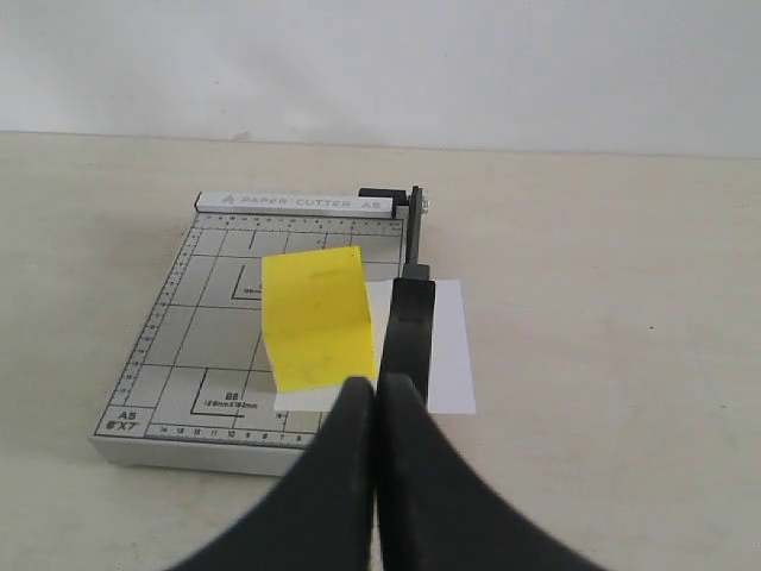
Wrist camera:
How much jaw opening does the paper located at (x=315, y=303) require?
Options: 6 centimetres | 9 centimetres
6 centimetres
